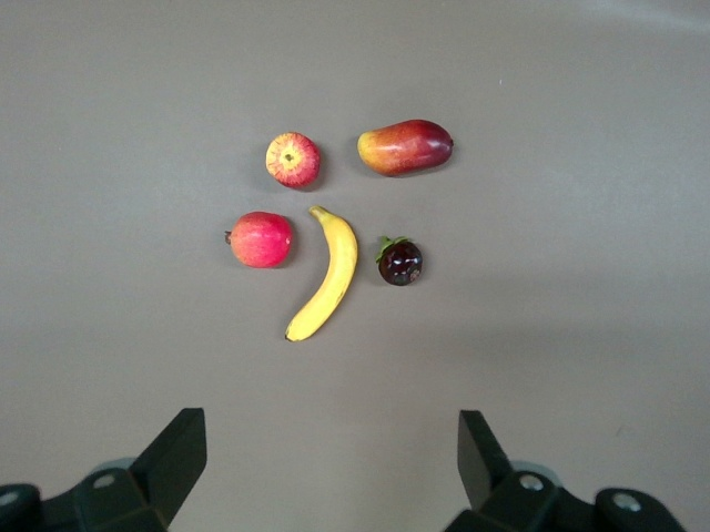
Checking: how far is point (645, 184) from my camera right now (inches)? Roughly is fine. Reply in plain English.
Seen from the camera, point (645, 184) lies at a depth of 23 inches.
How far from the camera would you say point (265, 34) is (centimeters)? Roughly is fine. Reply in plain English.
Relative to the camera, point (265, 34) sits at a depth of 58 centimeters.
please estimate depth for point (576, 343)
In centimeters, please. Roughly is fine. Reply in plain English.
The depth of point (576, 343) is 61 centimeters.
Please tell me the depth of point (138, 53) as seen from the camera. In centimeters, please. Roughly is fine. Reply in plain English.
The estimated depth of point (138, 53) from the camera is 59 centimeters.
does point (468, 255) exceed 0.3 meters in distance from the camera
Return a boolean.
True
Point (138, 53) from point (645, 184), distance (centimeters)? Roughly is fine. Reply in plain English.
The estimated distance from point (645, 184) to point (138, 53) is 72 centimeters.
